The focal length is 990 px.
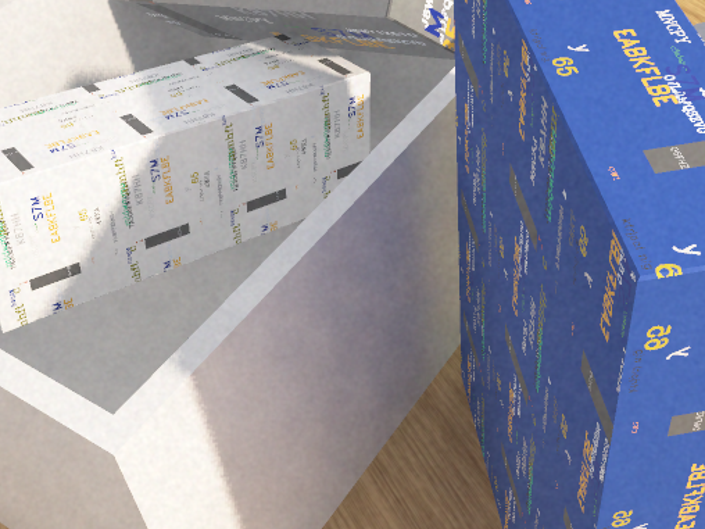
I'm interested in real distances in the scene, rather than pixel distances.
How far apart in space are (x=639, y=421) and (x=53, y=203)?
277 millimetres

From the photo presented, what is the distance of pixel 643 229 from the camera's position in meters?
0.217

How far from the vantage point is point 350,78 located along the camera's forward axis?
0.495m

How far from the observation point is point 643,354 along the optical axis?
0.742 feet

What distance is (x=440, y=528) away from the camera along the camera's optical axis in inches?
18.79

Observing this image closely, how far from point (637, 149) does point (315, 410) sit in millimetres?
230

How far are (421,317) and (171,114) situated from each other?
15.5 centimetres

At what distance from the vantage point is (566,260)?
26.5 cm

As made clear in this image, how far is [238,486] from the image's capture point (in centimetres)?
39.6

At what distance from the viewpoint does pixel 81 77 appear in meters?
0.586

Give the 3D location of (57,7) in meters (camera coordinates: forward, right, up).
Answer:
(0.552, -0.164, 0.143)

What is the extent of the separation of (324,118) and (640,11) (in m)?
0.239

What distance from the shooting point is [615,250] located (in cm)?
22.0

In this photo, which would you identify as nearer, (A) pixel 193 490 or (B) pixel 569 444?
(B) pixel 569 444

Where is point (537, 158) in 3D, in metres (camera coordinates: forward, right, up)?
(0.280, 0.053, 0.030)
